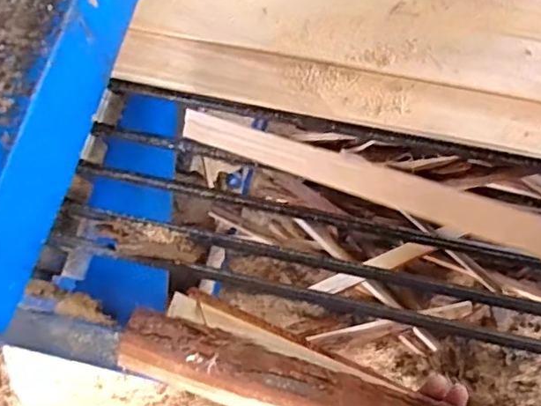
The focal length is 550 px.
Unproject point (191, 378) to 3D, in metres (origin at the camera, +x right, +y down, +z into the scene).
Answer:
(-0.063, 0.148, 0.464)

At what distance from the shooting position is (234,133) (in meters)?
0.51

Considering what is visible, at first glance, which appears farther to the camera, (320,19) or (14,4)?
(320,19)

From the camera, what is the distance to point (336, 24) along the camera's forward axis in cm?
57.6

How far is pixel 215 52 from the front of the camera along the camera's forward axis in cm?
60.0

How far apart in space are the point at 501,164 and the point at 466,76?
0.09 metres

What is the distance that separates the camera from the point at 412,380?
123.3 cm

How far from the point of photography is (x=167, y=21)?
60.9 centimetres

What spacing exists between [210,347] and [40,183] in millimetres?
194

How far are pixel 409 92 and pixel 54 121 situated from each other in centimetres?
32.1

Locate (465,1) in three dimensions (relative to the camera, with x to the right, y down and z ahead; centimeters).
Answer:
(20.6, -20.9, 55.9)

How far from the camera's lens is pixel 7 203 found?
458 mm

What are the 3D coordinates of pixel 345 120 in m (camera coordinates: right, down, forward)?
(0.080, -0.082, 0.551)

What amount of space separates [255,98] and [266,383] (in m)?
0.29

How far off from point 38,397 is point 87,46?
1.03m

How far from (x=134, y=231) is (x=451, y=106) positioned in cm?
33.5

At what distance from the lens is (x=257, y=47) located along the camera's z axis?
590 mm

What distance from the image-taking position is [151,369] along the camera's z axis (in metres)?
0.48

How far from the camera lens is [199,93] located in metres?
0.59
